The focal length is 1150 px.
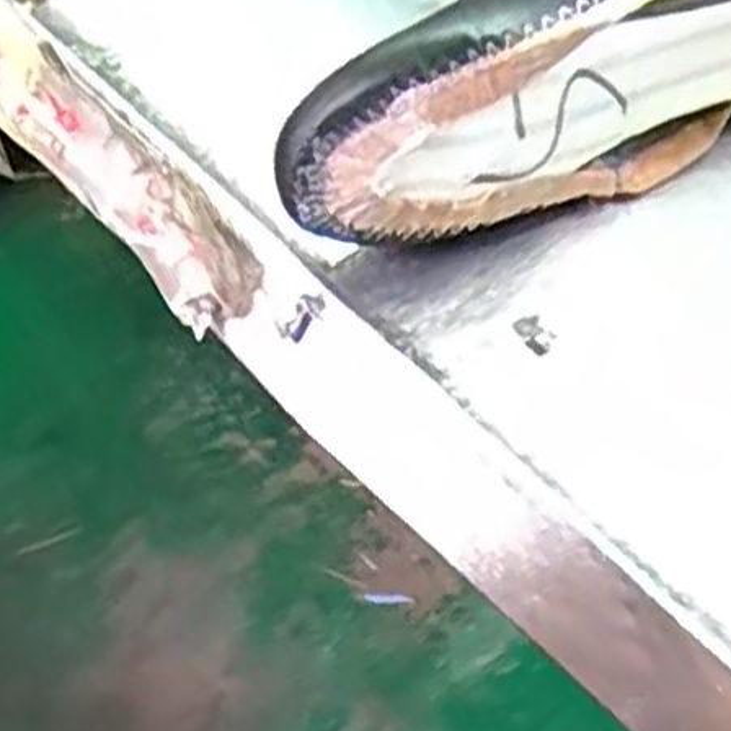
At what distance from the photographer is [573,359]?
1.366 ft

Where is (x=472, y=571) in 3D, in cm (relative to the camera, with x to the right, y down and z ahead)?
(3.8, 7.3, 40.3)

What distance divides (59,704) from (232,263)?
2.270ft

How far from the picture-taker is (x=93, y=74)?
0.506m

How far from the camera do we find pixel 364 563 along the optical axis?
108.3 centimetres

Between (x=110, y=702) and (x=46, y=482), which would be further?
(x=46, y=482)

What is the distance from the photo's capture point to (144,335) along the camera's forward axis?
1.219 m

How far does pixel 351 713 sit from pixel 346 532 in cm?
17.3

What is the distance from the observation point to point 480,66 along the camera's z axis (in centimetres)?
38.8

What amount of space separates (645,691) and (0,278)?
3.452 ft

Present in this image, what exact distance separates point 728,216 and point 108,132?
255 mm

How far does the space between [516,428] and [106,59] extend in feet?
0.828

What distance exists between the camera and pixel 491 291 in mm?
439

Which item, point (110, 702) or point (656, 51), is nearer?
point (656, 51)

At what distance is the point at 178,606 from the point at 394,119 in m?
0.764

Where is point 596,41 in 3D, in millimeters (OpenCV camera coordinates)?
(79, -109, 399)

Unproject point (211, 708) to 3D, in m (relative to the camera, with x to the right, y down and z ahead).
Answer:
(-0.138, 0.306, 1.009)

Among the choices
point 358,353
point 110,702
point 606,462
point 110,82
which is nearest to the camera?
point 606,462

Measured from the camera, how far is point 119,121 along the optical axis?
1.608 ft

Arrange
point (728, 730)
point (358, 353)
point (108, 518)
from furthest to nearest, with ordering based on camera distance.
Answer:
point (108, 518) > point (358, 353) > point (728, 730)

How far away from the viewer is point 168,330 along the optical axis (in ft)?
4.005

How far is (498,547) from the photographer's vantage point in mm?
393

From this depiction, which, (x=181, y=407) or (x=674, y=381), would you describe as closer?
(x=674, y=381)
